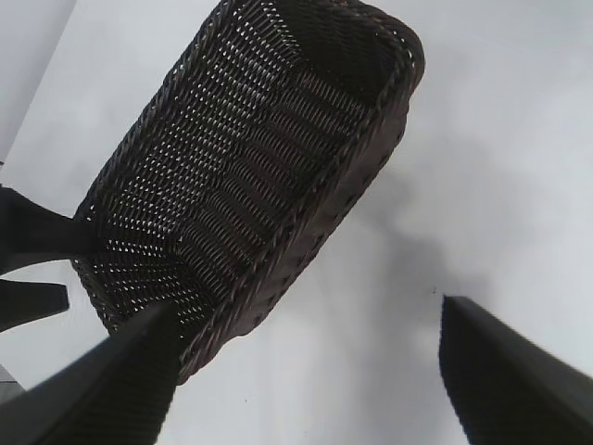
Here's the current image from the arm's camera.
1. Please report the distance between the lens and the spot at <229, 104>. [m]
Around 0.41m
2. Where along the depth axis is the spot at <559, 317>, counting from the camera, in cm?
Around 29cm
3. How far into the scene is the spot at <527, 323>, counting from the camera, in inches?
Around 12in
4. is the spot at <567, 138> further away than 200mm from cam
Yep
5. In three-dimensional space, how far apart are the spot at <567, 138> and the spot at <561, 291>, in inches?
Around 4in
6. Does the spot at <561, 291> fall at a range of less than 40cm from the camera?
Yep
